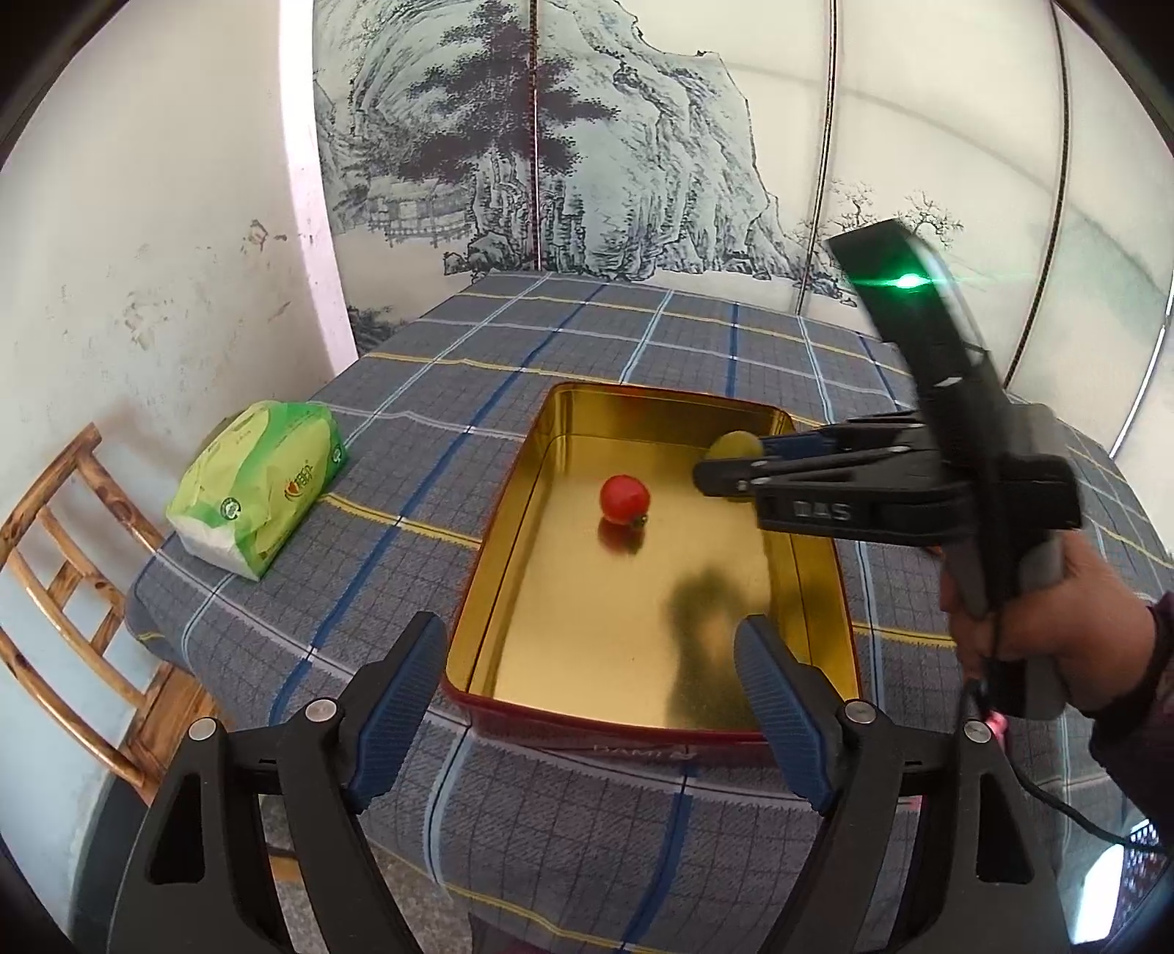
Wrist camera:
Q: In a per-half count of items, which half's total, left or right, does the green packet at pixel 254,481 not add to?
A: Right
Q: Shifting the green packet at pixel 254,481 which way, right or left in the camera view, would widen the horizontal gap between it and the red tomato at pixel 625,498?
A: Left
